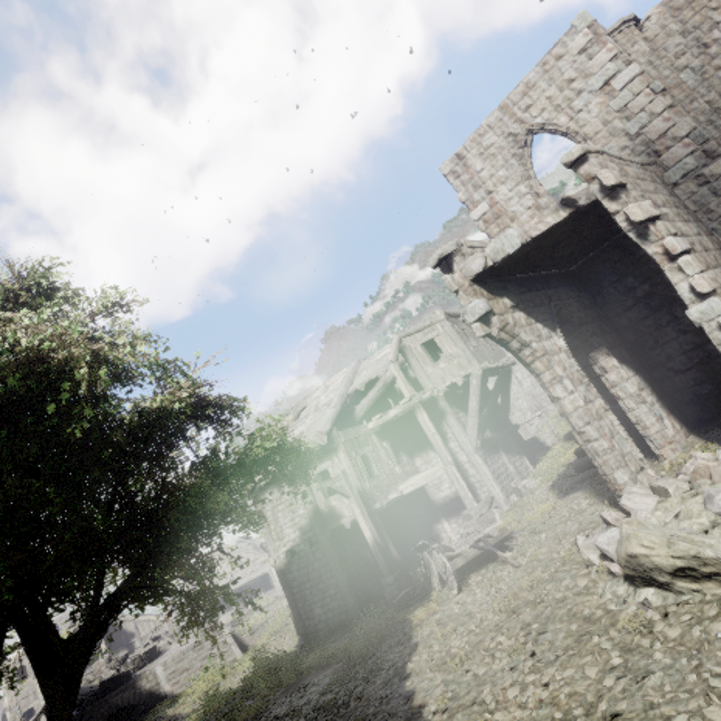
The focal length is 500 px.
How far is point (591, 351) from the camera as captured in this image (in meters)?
13.6

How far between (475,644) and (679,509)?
4359mm

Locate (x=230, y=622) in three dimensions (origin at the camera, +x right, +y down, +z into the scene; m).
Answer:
(-10.41, 20.30, 40.24)

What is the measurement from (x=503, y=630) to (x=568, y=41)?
15.1 meters

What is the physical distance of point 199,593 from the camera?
9381mm

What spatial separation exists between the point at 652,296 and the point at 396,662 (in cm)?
1129

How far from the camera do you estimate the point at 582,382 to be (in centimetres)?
1200

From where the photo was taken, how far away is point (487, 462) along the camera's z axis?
21.9 metres

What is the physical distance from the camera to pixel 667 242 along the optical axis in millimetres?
9724

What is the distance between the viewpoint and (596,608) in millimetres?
8588

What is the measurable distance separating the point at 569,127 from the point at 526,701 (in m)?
14.0

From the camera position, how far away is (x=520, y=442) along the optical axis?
27.6m

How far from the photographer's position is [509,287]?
12407 millimetres

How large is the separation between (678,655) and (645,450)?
9.60m

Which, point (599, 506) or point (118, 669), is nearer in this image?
point (599, 506)

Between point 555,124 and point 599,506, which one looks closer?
point 599,506

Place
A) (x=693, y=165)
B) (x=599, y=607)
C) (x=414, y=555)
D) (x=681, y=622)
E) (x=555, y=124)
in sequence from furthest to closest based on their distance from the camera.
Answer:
(x=414, y=555) > (x=555, y=124) > (x=693, y=165) > (x=599, y=607) > (x=681, y=622)

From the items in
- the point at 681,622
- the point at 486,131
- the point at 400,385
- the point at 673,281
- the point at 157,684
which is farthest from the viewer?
the point at 157,684

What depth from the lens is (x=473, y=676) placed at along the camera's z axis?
8.89 m

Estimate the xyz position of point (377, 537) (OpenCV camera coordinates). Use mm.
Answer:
(469, 5769, 17294)

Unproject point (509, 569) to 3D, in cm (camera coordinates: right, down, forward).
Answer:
(349, 493, 1289)

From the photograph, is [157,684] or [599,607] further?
[157,684]

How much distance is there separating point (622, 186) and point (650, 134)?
191 inches
